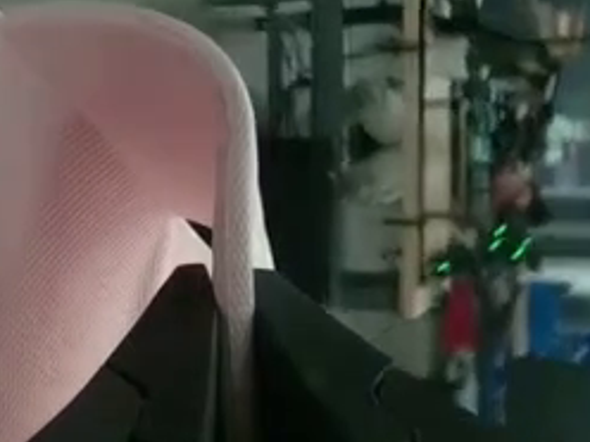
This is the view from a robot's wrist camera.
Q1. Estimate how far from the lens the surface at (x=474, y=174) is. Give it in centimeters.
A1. 298.4 cm

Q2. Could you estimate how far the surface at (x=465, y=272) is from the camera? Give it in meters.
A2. 3.133 m

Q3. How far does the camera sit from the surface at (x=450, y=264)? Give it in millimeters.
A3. 3047 mm

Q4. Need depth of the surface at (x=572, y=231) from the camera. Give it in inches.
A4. 180.1 in

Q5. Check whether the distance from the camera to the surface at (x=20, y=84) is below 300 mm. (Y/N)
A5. Y

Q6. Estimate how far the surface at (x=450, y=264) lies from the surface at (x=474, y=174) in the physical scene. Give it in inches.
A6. 13.8 in

